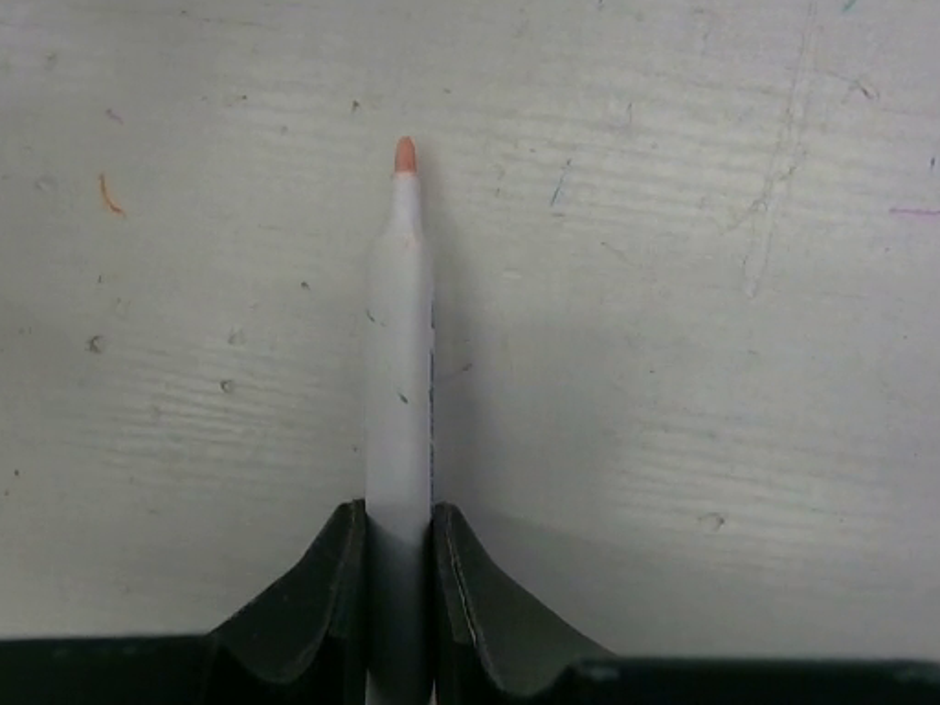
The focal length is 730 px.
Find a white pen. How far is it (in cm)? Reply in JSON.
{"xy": [399, 316], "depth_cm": 13.0}
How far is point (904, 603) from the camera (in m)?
0.138
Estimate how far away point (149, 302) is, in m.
0.155
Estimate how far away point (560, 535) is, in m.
0.147
